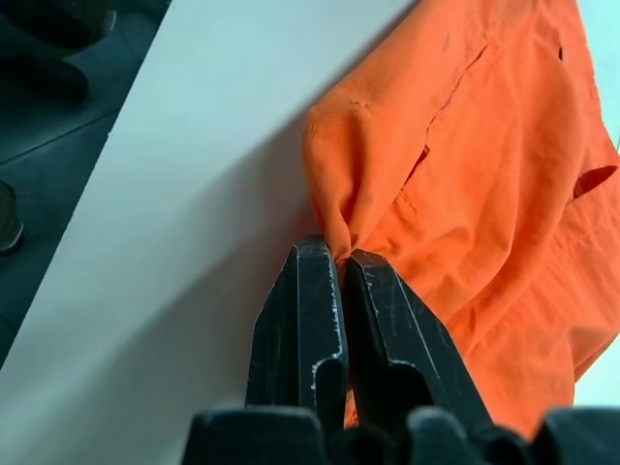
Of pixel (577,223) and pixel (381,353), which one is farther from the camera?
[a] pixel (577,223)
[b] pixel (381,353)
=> a
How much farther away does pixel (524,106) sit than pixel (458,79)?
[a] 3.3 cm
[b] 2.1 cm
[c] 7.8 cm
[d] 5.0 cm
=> a
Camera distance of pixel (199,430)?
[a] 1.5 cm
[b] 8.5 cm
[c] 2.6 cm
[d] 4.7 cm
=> d
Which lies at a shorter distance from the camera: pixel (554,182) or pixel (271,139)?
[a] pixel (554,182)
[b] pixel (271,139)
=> b
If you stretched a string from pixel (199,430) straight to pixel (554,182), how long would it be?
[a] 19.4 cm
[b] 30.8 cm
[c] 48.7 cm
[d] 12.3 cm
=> a
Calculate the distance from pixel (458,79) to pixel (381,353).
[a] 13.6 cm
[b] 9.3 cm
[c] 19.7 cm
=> a
